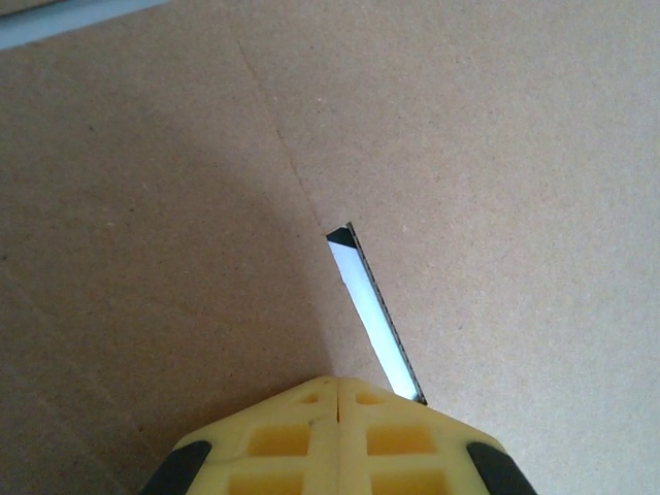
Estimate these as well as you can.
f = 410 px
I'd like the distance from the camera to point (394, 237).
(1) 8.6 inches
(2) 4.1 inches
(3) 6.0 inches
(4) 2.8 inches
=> 2
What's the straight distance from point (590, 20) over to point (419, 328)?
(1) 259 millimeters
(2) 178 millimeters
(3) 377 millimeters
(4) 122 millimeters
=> 4
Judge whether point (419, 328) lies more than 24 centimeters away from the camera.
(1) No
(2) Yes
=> 1
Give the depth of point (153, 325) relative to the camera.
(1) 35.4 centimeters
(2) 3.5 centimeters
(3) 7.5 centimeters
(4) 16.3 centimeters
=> 3
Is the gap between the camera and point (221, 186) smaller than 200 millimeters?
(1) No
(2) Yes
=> 2
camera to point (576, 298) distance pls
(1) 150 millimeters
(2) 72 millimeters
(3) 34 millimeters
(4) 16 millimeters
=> 1
